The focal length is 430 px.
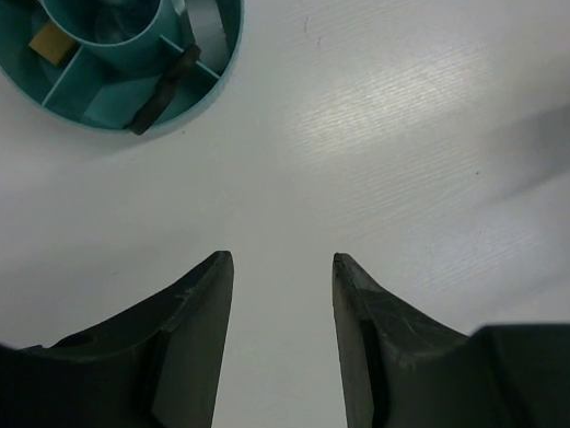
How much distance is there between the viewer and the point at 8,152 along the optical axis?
1.102ft

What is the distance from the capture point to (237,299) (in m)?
0.375

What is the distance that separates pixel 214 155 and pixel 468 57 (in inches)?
9.37

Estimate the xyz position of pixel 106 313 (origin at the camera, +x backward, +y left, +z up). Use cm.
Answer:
(-36.2, 15.0, -8.4)

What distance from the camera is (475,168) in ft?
1.261

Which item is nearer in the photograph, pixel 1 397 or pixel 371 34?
pixel 1 397

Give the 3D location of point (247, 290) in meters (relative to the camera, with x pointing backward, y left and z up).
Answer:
(-0.374, 0.032, -0.067)

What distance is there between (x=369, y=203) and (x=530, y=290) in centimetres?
18.8

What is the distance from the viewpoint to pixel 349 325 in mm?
95

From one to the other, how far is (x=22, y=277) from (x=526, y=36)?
0.480 m

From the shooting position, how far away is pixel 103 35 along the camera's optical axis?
30.4 cm

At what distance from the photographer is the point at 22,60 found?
10.85 inches

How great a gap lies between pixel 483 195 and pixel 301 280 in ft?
0.608

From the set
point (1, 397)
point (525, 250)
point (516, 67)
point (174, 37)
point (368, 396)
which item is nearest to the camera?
point (1, 397)

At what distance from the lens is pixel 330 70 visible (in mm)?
357

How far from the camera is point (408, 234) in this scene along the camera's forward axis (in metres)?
0.385

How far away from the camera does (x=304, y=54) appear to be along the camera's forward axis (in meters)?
0.353

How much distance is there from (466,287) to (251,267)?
0.672 feet

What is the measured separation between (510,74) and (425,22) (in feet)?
0.305

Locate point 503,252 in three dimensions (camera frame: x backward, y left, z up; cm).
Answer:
(-39.9, -20.8, -3.6)

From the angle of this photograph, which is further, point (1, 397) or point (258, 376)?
point (258, 376)

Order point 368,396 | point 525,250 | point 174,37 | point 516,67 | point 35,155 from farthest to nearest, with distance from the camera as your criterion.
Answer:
point 525,250 > point 516,67 > point 35,155 > point 174,37 > point 368,396

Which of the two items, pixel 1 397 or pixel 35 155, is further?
pixel 35 155
